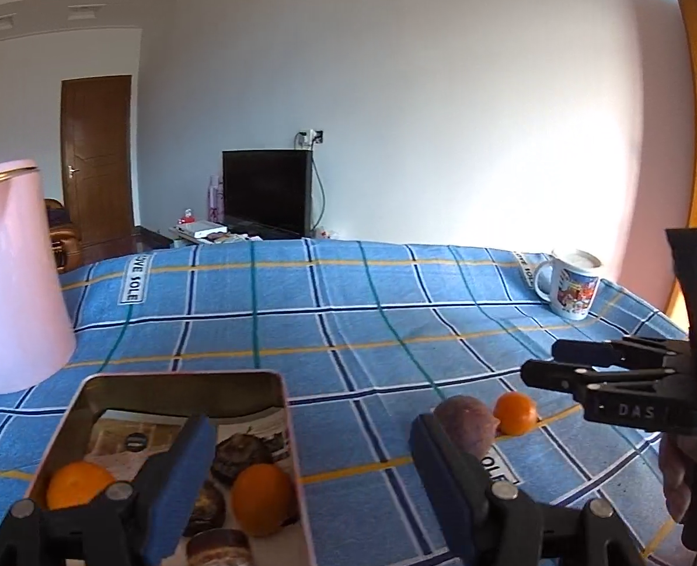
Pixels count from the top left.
Question: Estimate depth: the spot at pixel (267, 394). Roughly is fine.
Answer: approximately 240 mm

Question: Estimate depth: the spot at pixel (295, 44). Roughly is fine.
Answer: approximately 1693 mm

Question: Estimate depth: the spot at pixel (254, 126). Roughly is fine.
Answer: approximately 2075 mm

Question: Estimate depth: the spot at pixel (209, 308). Roughly is fine.
Answer: approximately 398 mm

Question: Estimate depth: the spot at pixel (373, 388). Roughly is fine.
Answer: approximately 299 mm

